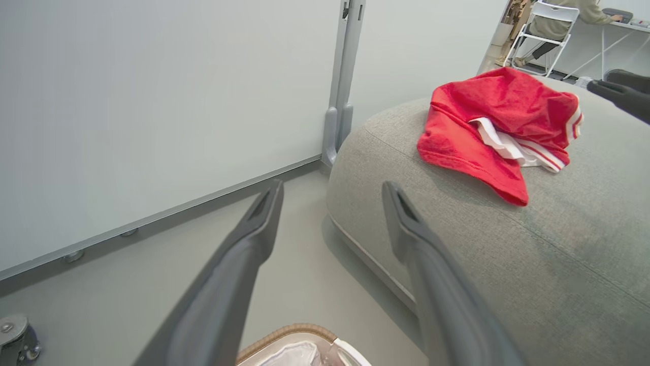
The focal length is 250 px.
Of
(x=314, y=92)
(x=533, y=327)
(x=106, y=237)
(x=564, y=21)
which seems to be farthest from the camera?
(x=564, y=21)

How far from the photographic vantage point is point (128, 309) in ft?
1.479

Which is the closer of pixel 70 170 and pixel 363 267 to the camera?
pixel 70 170

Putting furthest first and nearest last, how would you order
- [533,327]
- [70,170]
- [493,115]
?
[70,170]
[493,115]
[533,327]

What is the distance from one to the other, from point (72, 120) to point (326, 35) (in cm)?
52.0

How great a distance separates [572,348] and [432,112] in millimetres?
344

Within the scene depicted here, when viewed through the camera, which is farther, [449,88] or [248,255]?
[449,88]

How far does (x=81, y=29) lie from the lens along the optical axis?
0.321 m

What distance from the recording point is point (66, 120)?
0.361 m

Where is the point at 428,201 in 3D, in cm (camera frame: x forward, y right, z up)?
(35.5, 14.7, -3.7)

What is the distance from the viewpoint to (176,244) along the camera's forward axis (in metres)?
0.573

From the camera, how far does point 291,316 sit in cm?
48.0

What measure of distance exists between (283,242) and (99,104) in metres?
0.444

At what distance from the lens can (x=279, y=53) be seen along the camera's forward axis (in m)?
0.536

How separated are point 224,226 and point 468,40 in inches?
46.70

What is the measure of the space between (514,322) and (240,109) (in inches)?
23.20

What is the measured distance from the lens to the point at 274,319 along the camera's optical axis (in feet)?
1.550

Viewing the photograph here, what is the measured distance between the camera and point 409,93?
96.1cm

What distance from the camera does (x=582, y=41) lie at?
8.322 feet

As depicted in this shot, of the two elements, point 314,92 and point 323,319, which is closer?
point 323,319

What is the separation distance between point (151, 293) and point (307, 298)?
313 mm

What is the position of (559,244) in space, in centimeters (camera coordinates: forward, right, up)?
(27.2, 26.6, -7.9)

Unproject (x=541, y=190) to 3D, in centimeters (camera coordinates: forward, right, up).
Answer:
(31.1, 27.6, -2.0)
